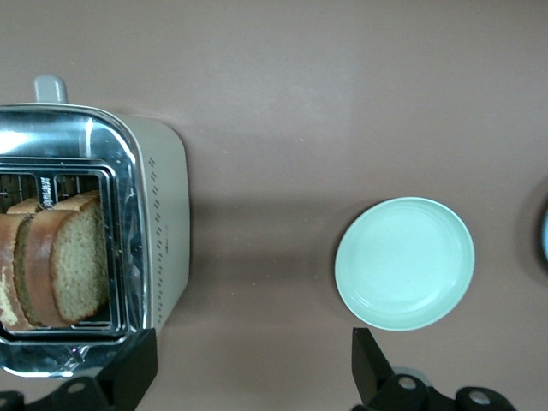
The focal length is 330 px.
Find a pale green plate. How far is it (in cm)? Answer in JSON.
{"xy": [404, 261], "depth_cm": 48.4}
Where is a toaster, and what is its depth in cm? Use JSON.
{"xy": [63, 150], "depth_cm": 26.7}
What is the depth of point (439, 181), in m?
0.469
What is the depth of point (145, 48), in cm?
42.4
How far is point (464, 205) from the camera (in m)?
0.477
